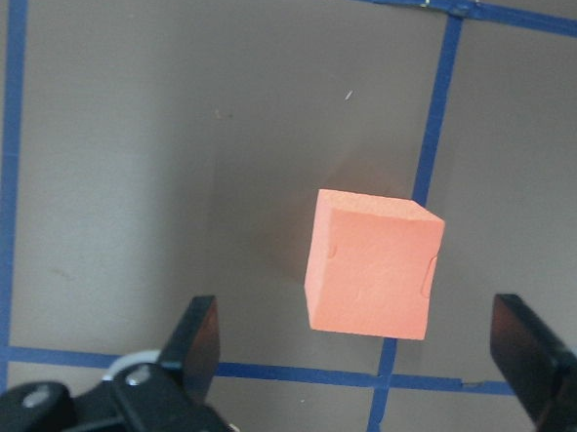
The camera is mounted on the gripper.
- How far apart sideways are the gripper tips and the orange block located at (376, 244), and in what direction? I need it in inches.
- 0.6 inches right
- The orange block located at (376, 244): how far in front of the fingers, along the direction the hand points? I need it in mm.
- Approximately 67 millimetres
